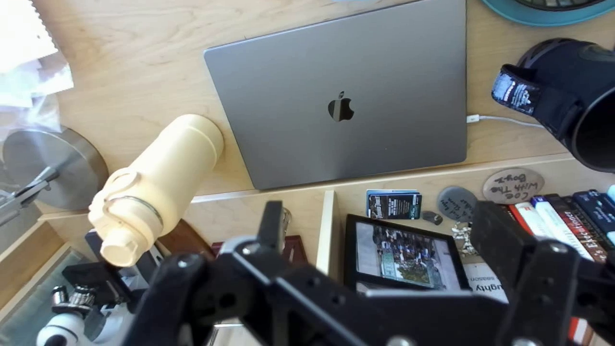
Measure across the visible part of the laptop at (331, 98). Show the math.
Physical size: about 35.1 cm
Edge pixels: (227, 116), (466, 77)
Size in the image = sqrt((466 - 227)^2 + (116 - 77)^2) = 242 px
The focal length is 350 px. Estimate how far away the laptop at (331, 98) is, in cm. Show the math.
Distance from the camera = focal length * physical size / size in the image = 350 * 35.1 / 242 = 50.8 cm
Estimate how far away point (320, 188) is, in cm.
60.9
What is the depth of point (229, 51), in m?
0.49
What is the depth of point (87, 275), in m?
0.66
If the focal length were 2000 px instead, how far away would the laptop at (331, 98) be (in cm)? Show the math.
Distance from the camera = focal length * physical size / size in the image = 2000 * 35.1 / 242 = 290.1 cm
